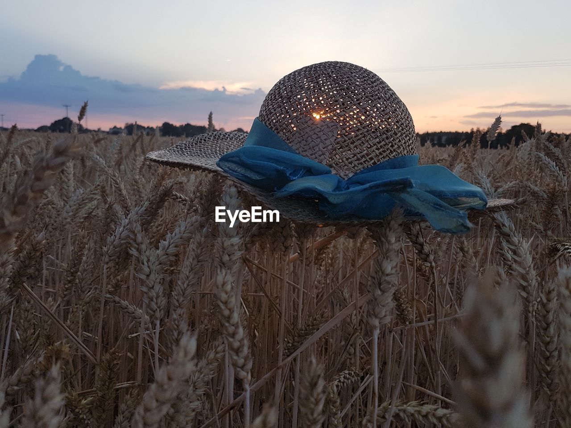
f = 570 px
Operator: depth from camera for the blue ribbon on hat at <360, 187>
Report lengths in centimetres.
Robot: 53.1
